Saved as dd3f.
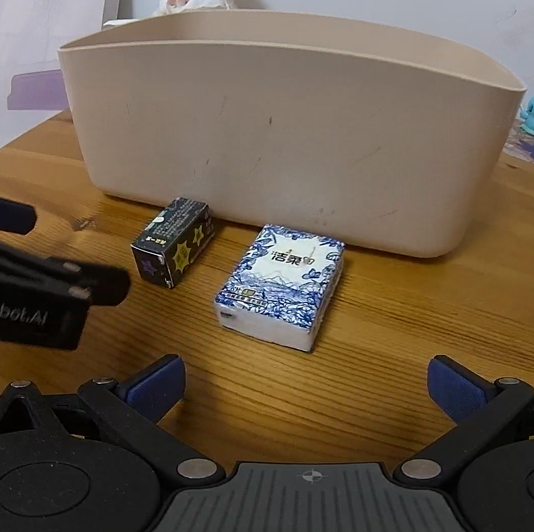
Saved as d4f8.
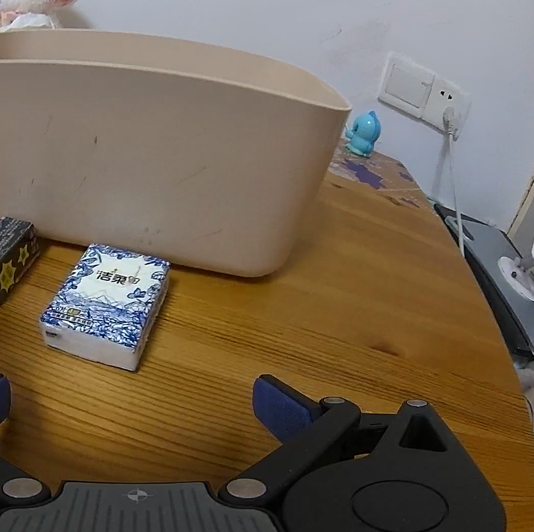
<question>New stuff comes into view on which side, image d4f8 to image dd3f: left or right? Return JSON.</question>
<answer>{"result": "left"}</answer>
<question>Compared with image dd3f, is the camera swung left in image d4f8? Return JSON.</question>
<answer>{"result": "no"}</answer>
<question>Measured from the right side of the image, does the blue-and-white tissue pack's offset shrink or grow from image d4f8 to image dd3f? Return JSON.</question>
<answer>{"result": "shrink"}</answer>
